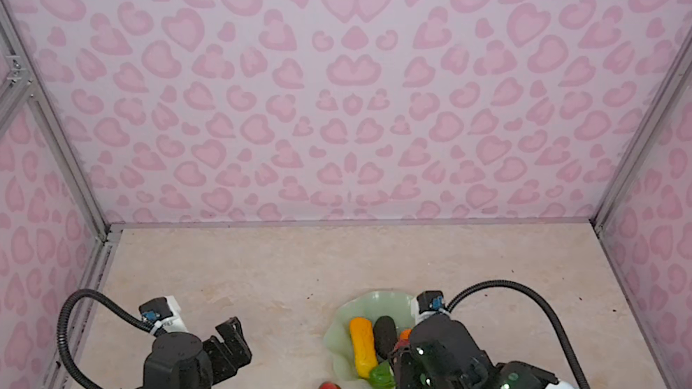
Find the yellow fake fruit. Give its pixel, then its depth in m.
(365, 355), 0.959 m
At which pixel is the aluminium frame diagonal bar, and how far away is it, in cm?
(15, 84), 91.4 cm
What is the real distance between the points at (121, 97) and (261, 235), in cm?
41.4
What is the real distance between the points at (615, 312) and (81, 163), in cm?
117.0
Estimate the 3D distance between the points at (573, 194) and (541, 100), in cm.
29.0
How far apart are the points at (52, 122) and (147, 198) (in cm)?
25.7
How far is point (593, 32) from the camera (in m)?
0.929
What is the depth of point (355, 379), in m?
0.939
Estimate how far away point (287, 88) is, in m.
1.010
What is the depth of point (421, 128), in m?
1.076
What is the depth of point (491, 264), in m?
1.158
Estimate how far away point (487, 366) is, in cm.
62.3
